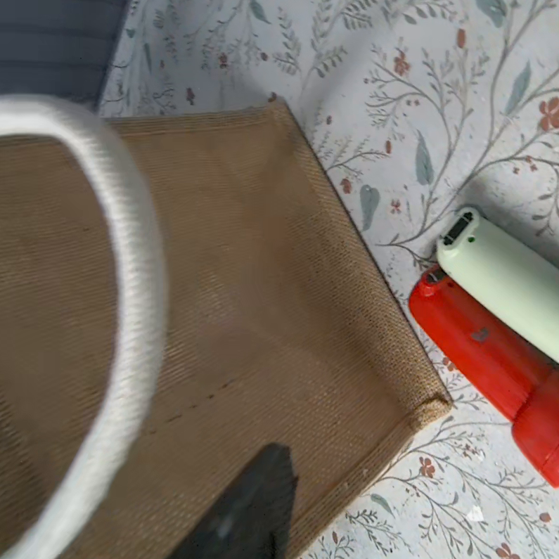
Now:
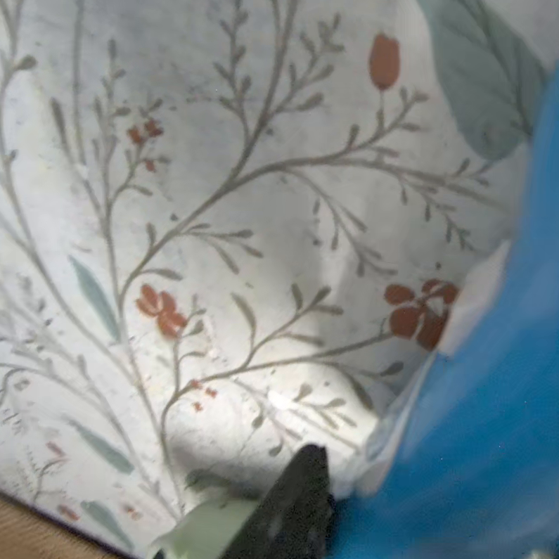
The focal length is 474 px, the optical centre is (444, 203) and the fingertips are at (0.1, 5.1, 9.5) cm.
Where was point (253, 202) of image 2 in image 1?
out of view
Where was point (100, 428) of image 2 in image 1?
[435, 150]
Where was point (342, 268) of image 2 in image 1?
out of view
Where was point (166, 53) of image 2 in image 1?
out of view
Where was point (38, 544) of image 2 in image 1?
[318, 191]
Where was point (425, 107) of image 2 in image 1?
out of view
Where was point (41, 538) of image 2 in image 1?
[322, 188]
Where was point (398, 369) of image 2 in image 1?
out of view
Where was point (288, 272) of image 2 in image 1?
out of view
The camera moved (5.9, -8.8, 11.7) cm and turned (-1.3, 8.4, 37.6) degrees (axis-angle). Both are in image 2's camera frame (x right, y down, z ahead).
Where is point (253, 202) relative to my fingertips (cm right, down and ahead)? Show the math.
In image 1: out of view, so can't triangulate
Depth by eye ≈ 10.1 cm
Right of the camera = (x − centre x) × depth ÷ focal length = (253 − 444) × 10.1 ÷ 474 = -4.1 cm
Down from the camera = (y − centre y) × depth ÷ focal length = (202 − 203) × 10.1 ÷ 474 = 0.0 cm
Offset = (right, down, depth) − fingertips = (-4.1, 0.0, 10.1) − (0.1, 5.1, 9.5) = (-4.2, -5.1, 0.6) cm
Would the fingertips close on that exact spot? no
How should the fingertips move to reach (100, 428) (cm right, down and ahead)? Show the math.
In image 1: (435, 150)
Lens distortion: small, but non-square pixels can throw off triangulation
Depth by eye ≈ 16.8 cm
Right of the camera ≈ -12.2 cm
Down from the camera ≈ 7.5 cm
Offset = (right, down, depth) − fingertips = (-12.2, 7.5, 16.8) − (0.1, 5.1, 9.5) = (-12.3, 2.4, 7.3) cm
Would the fingertips close on that exact spot? no
